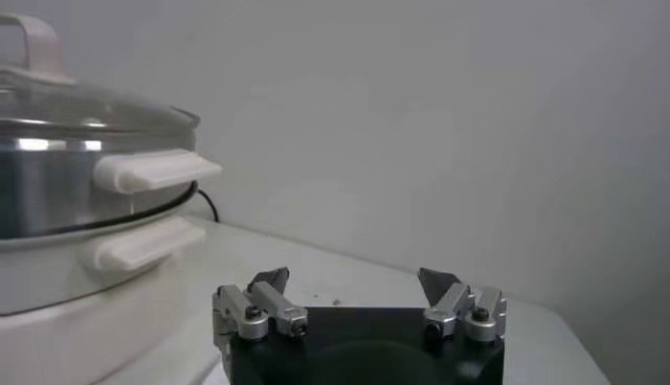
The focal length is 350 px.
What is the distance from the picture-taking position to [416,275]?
0.58 metres

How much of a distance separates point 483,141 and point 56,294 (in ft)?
1.69

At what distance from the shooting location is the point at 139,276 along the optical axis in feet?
0.97

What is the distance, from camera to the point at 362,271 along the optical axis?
56.5 cm

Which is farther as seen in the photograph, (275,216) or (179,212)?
(275,216)

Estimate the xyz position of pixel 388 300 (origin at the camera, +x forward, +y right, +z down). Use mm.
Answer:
(494, 71, 148)

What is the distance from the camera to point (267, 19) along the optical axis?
22.10 inches

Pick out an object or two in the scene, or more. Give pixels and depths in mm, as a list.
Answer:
- steamer (62, 178): 216 mm

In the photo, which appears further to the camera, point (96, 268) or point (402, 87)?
point (402, 87)

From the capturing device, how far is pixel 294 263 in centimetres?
55.4

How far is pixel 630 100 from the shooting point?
1.493 ft

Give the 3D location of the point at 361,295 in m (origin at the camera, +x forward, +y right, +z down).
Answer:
(0.494, 0.032, 0.141)

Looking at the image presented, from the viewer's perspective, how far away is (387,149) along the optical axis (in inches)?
21.77

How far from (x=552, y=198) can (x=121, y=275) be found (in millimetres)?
543

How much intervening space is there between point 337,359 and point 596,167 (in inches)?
20.31

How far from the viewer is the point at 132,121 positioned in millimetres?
246

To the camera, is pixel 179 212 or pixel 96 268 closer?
pixel 96 268

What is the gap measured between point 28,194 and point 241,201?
0.44m
